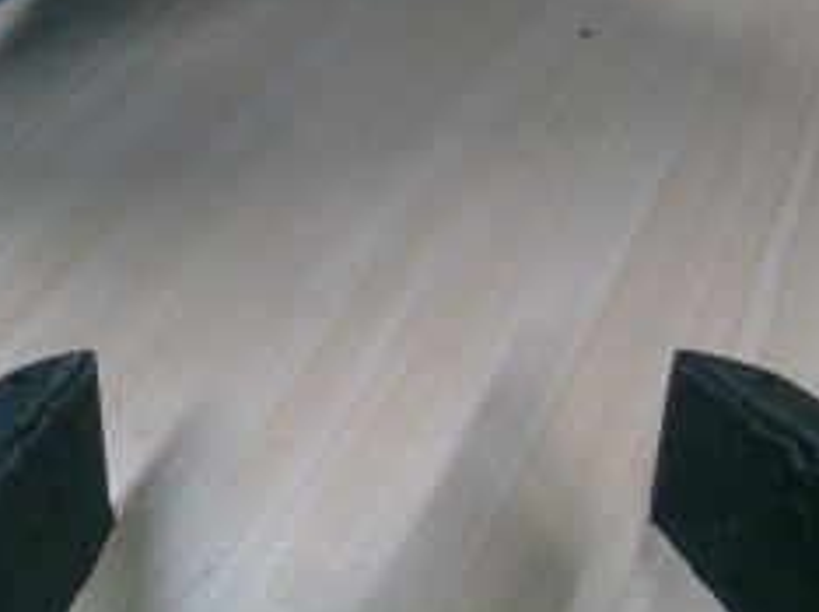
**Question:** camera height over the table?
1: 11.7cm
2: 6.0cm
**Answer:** 1

